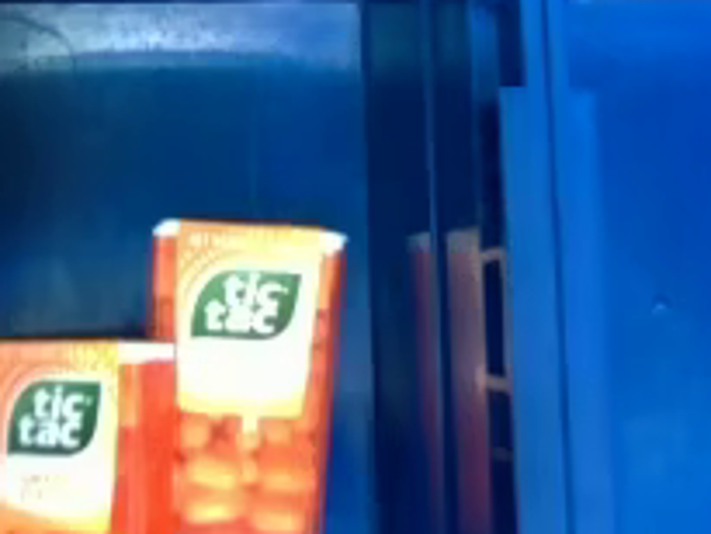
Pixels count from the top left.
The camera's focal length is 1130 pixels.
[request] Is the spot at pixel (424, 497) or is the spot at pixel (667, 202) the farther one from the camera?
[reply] the spot at pixel (667, 202)
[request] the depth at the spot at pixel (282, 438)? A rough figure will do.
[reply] roughly 20 cm
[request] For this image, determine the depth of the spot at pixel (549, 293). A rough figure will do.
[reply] roughly 16 cm
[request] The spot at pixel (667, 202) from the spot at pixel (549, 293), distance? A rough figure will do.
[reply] roughly 10 cm
